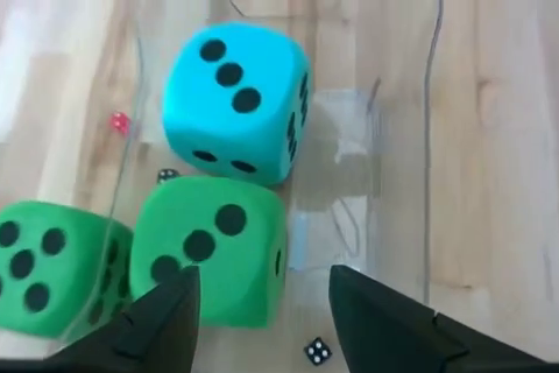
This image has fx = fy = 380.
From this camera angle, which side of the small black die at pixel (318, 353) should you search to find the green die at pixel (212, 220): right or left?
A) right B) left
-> B)
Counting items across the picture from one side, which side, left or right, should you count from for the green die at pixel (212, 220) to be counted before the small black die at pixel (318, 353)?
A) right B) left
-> B)
